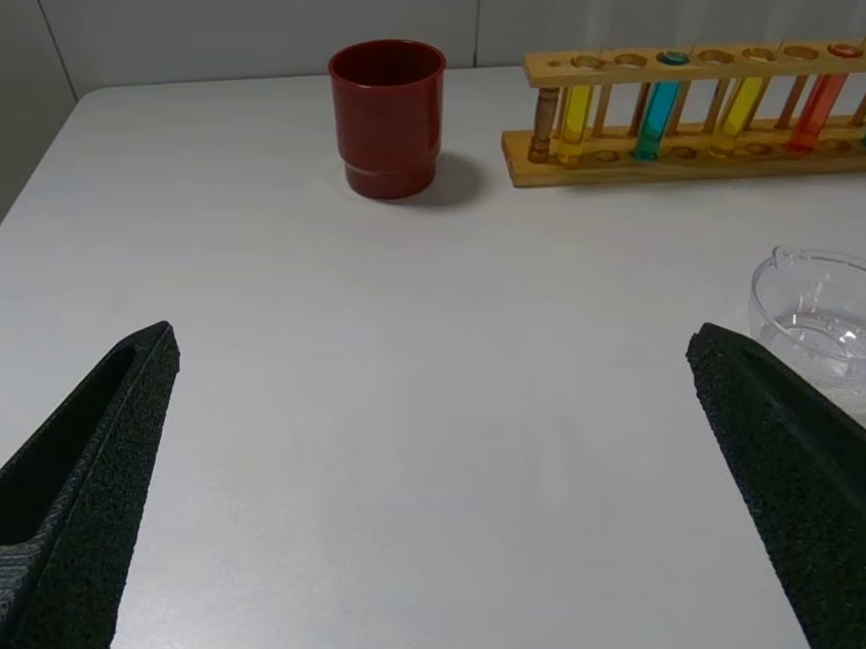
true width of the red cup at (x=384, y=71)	7.2 cm
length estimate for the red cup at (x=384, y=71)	11.5 cm
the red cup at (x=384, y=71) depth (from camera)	49.4 cm
